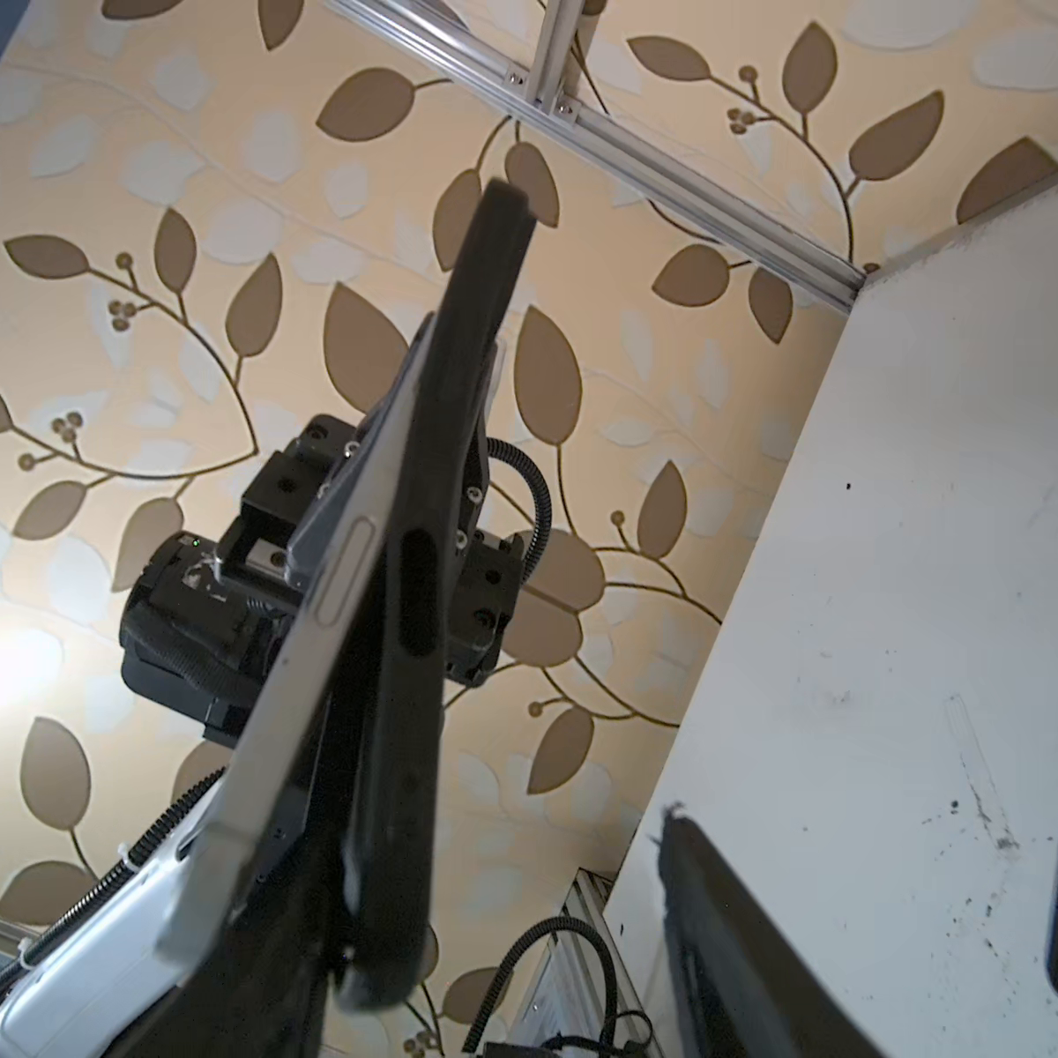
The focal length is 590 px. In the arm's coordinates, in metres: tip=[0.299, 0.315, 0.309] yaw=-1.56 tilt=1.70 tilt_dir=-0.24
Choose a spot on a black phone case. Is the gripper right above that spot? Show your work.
Black phone case: at (420, 587)
Where the gripper would land: right of the image
Error right in the image ≈ 0.032 m (measured in the arm's xy plane; from this camera angle, the point appears left of the landing spot)
Error up in the image ≈ 0.000 m
Image right, in the arm's axes = (cos(yaw), sin(yaw)) = (cos(-1.56), sin(-1.56)) = (0.011, -1.000)
Image up, in the arm's axes = (-sin(yaw), cos(yaw)) = (1.000, 0.011)
Move = error right × image right + error up × image up = 0.032 × (0.011, -1.000) + 0.000 × (1.000, 0.011) = (0.000, -0.032) m
New position = tip + move = (0.299, 0.315) + (0.000, -0.032) = (0.299, 0.283) m
Distance to move = √(0.000² + (-0.032)²) = 0.032 m
Lined up (within 0.02 m)? 0.032 ≥ 0.02, so no
